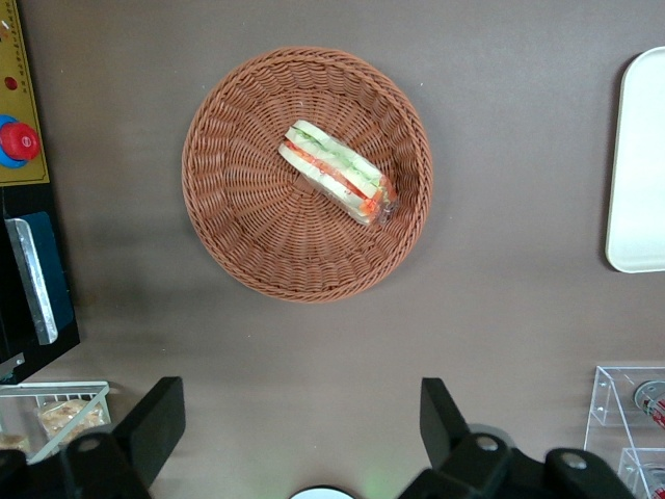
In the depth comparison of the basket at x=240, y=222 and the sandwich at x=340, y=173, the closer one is the sandwich.
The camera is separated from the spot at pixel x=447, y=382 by 59 cm.
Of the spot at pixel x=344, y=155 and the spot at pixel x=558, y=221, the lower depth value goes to the spot at pixel x=344, y=155.
